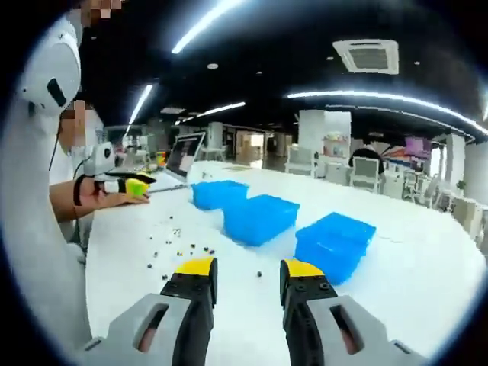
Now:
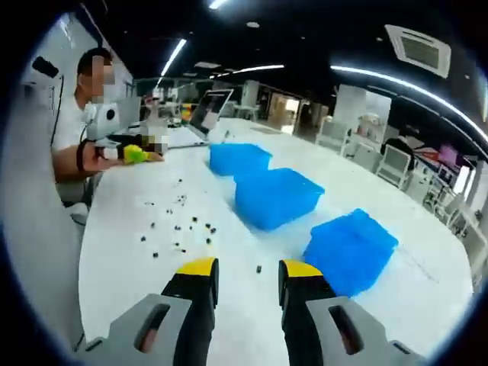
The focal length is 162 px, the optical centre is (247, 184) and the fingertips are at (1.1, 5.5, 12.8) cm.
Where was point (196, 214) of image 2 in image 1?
[193, 241]
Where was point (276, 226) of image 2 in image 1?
[264, 240]
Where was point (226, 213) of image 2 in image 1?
[220, 237]
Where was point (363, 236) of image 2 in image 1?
[342, 233]
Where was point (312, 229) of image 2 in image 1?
[296, 233]
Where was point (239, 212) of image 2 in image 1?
[230, 235]
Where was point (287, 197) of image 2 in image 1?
[269, 218]
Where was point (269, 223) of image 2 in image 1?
[258, 239]
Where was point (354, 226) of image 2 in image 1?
[333, 226]
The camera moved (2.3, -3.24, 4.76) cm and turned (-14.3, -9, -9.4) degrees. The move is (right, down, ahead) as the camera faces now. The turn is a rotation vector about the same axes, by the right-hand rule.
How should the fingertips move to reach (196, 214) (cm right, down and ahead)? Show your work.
In image 1: (193, 241)
Lens distortion: too large to triangulate
Estimated depth ≈ 28.2 cm
Right of the camera ≈ -9.4 cm
Down from the camera ≈ 5.5 cm
Offset = (right, down, depth) - fingertips = (-9.4, 5.5, 28.2) - (1.1, 5.5, 12.8) = (-10.5, 0.0, 15.4) cm
Would the fingertips close on that exact spot? no
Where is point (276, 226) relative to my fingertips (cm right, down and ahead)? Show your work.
In image 1: (264, 240)
Lens distortion: too large to triangulate
Estimated depth ≈ 27.7 cm
Right of the camera ≈ 5.1 cm
Down from the camera ≈ 7.5 cm
Offset = (right, down, depth) - fingertips = (5.1, 7.5, 27.7) - (1.1, 5.5, 12.8) = (4.0, 2.0, 14.9) cm
Would the fingertips close on that exact spot? no
